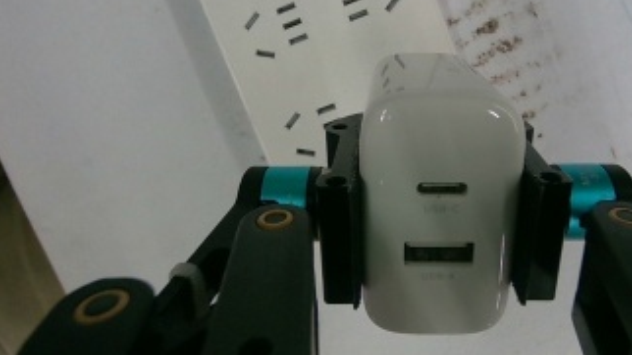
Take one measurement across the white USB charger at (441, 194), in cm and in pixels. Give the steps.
Real span ~ 2.9 cm
Edge pixels: (366, 194), (517, 194)
Span in pixels = 517 - 366 = 151 px
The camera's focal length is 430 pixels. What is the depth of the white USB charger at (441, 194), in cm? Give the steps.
Distance from the camera = focal length * real span / span in pixels = 430 * 2.9 / 151 = 8.3 cm
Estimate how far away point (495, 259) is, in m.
0.09
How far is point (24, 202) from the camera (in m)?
0.21
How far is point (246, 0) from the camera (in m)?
0.17
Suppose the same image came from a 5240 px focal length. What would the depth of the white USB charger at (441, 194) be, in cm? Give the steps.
Distance from the camera = focal length * real span / span in pixels = 5240 * 2.9 / 151 = 100.6 cm
